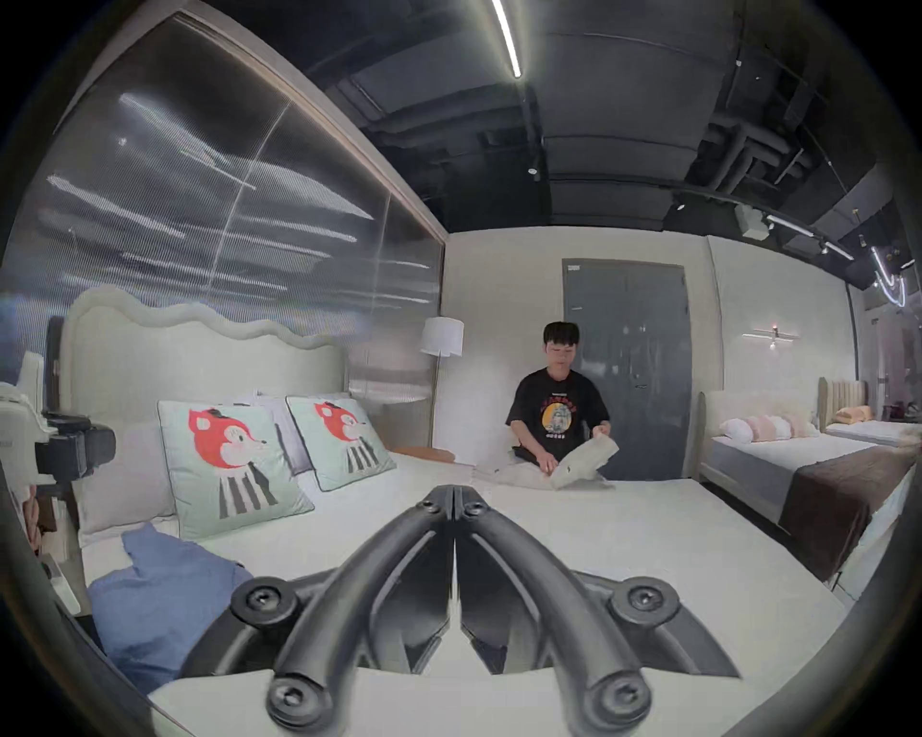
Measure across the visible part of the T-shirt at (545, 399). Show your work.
True size ≈ 42.0 cm
Opposite edges: (520, 382), (582, 426)
Size in pixels = √((582 − 520)² + (426 − 382)²) = 76 px
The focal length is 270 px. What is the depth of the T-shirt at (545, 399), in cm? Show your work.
Depth = focal length × true size ÷ size in pixels = 270 × 42.0 ÷ 76 = 149.2 cm
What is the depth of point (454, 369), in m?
2.994
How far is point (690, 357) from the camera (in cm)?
219.6
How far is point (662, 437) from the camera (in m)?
2.266
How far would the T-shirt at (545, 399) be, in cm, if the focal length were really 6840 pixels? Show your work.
Depth = focal length × true size ÷ size in pixels = 6840 × 42.0 ÷ 76 = 3780.0 cm
